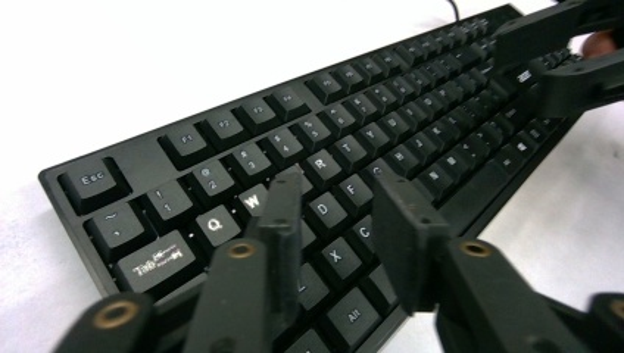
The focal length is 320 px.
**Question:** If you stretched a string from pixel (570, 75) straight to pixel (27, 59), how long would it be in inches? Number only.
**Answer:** 10.2

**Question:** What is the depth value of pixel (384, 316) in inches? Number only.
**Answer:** 5.0

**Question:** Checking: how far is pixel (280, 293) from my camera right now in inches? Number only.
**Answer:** 3.0

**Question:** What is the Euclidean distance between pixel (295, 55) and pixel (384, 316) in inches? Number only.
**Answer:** 7.0

